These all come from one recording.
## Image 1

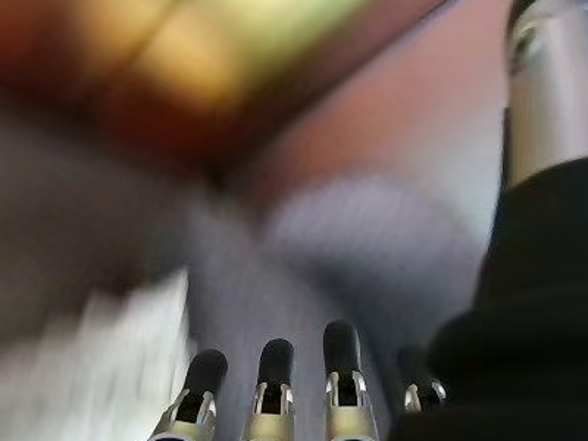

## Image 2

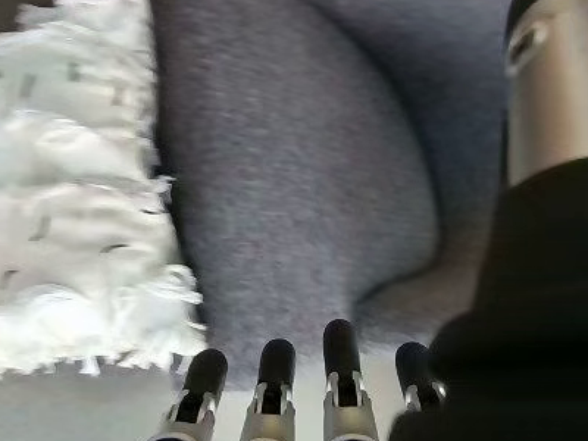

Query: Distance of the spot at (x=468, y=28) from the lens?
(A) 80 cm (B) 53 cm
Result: (A) 80 cm
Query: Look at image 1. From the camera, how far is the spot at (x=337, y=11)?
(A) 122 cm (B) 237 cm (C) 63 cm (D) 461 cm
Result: (A) 122 cm
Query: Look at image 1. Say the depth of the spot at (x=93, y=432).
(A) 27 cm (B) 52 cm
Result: (B) 52 cm
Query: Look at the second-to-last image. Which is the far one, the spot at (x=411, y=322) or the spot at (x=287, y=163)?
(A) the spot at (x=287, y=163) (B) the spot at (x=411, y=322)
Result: (A) the spot at (x=287, y=163)
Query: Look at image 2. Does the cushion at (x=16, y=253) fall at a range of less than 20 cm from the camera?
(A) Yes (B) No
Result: (B) No
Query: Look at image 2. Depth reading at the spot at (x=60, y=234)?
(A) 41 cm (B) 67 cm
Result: (A) 41 cm
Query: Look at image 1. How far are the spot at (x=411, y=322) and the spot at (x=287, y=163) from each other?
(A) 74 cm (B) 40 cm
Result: (A) 74 cm
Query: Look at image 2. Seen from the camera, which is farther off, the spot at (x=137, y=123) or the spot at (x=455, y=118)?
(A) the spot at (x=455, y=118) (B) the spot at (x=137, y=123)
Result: (A) the spot at (x=455, y=118)
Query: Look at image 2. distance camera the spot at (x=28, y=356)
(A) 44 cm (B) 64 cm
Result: (A) 44 cm
